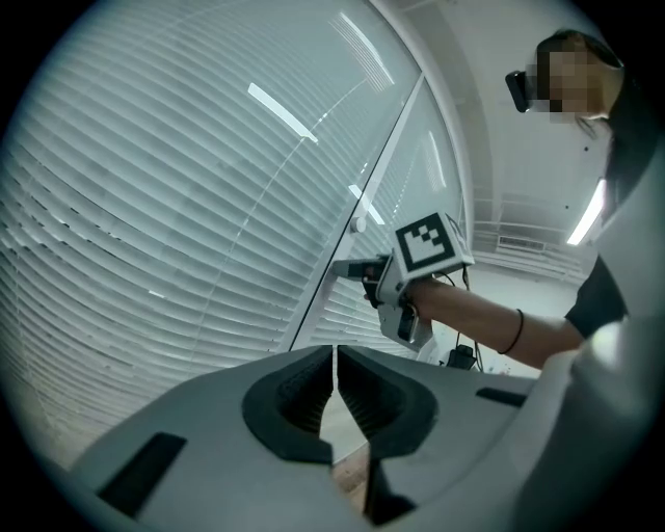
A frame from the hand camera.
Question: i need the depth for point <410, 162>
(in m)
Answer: 0.483 m

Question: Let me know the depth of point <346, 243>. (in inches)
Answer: 12.0 in

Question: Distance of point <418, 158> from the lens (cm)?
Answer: 52.6 cm

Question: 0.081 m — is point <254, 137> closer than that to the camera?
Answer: no

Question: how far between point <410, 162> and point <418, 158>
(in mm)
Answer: 99 mm

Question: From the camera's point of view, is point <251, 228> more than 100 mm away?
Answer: yes

